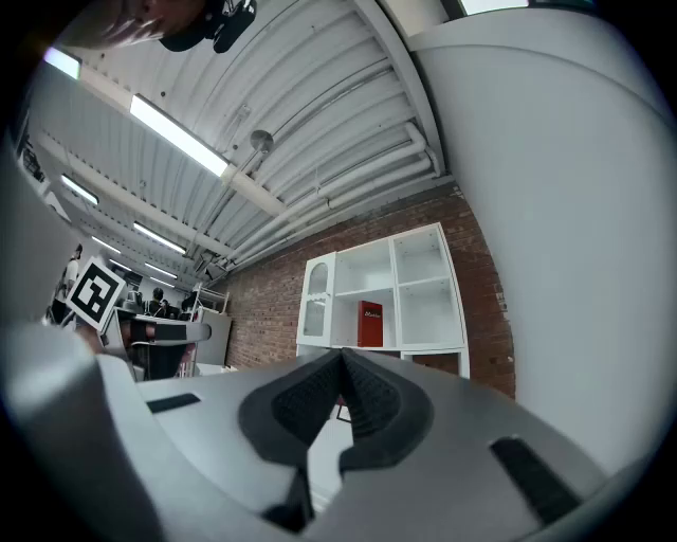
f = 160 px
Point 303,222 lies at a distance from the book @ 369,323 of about 1.4m.
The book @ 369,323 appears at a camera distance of 0.9m.
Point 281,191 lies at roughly 1.8m from the camera.
